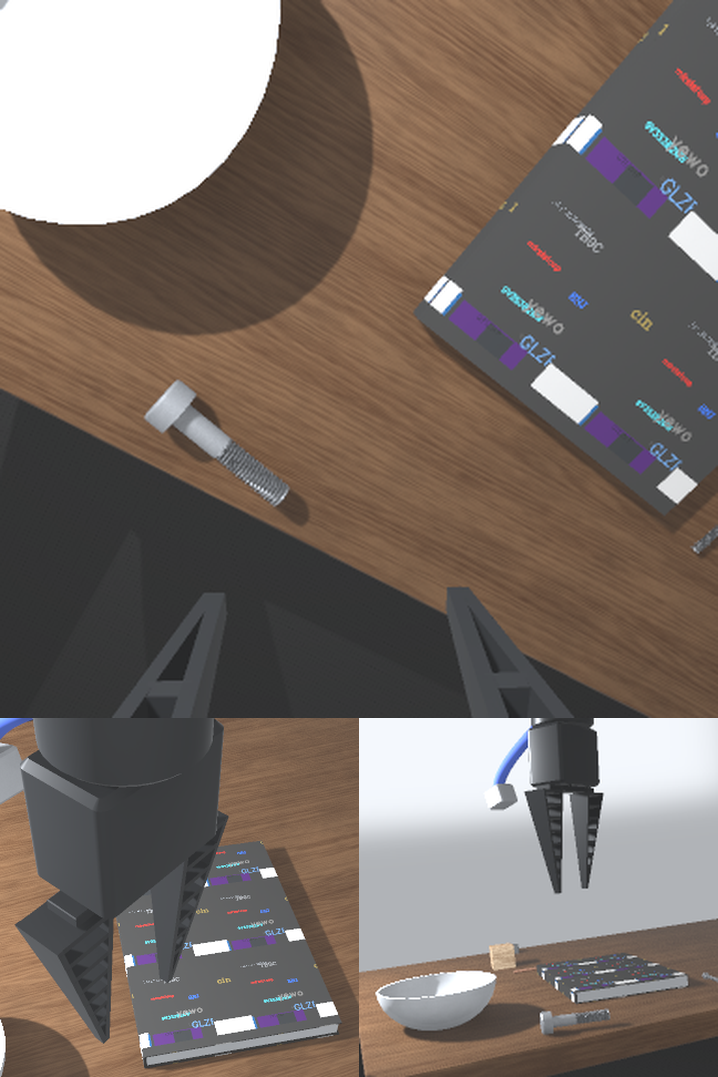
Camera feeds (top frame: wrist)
Looking through the camera, the book seen at [657, 251] is about 24.0 cm away.
The spot at pixel [188, 346] appears at a camera distance of 25.4 cm.
In camera coordinates, the bowl seen at [68, 94] has a depth of 21.9 cm.
The 3D distance between the bowl seen at [68, 94] and the bolt seen at [214, 440] comes to 15.3 cm.
